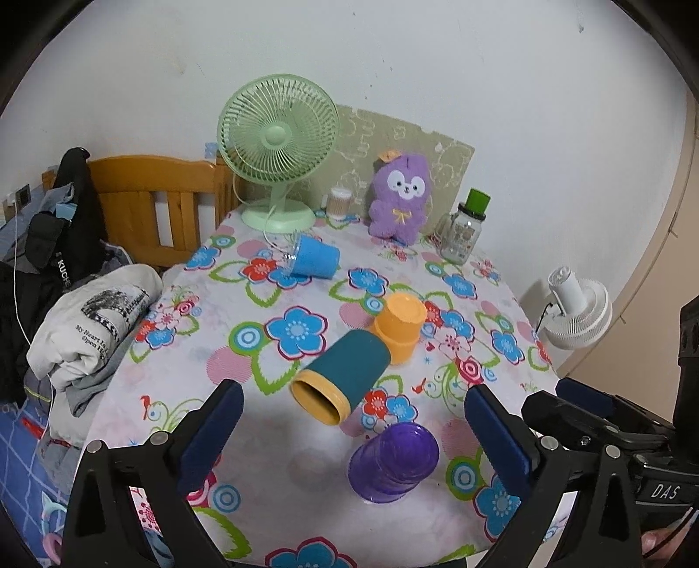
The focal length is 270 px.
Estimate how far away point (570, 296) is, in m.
0.64
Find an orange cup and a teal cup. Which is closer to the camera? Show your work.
Orange cup: at (400, 328), depth ≈ 30.5 cm
Teal cup: at (344, 372), depth ≈ 25.8 cm
Compare the depths: 25.8 < 30.5
Closer to the camera: teal cup
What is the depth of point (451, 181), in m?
0.63
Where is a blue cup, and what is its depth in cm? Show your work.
Pixel: (315, 257)
Edge pixels: (293, 253), (337, 269)
Size in pixels = √((337 − 293)² + (269 − 253)²) = 47 px
True size ≈ 7.6 cm
Depth = focal length × true size ÷ size in pixels = 270 × 7.6 ÷ 47 = 43.7 cm
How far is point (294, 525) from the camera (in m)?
0.18
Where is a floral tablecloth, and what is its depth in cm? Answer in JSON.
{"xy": [271, 437], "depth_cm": 24.0}
